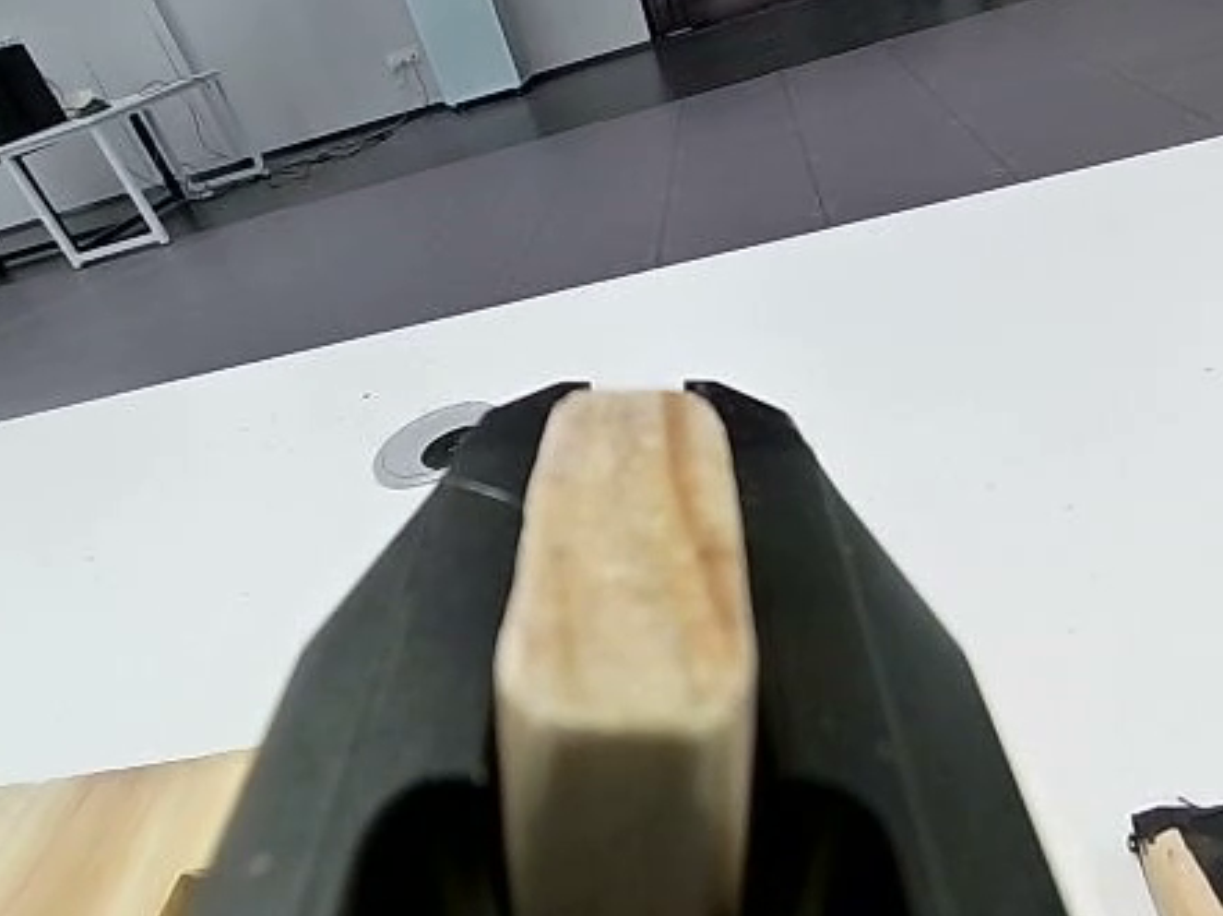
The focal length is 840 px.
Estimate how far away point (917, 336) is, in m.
0.316
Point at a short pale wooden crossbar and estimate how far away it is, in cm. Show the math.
Pixel: (623, 607)
Edges: (493, 676), (756, 676)
Span in pixels = 756 - 493 = 263 px
True span ≈ 1.9 cm
Distance = focal length * true span / span in pixels = 840 * 1.9 / 263 = 6.1 cm
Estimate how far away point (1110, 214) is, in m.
0.356
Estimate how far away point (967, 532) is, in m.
0.227
